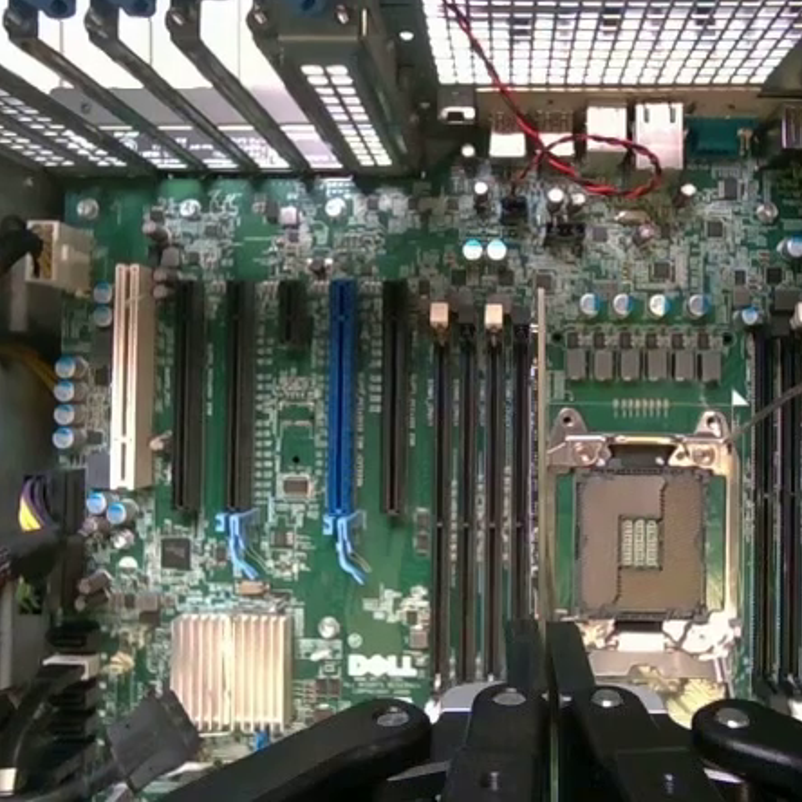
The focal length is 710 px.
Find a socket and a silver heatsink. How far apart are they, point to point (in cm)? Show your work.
Socket: pixel (640, 542), depth ≈ 27.6 cm
Silver heatsink: pixel (235, 672), depth ≈ 27.3 cm
Difference across the image ≈ 16.5 cm
Depth difference = 27.6 − 27.3 = 0.3 cm
Straight-line distance = √(difference across the image² + depth difference²) = √(16.5² + 0.3²) = 16.5 cm
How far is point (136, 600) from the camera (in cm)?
28.1
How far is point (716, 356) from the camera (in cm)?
27.2
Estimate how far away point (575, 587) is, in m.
0.276
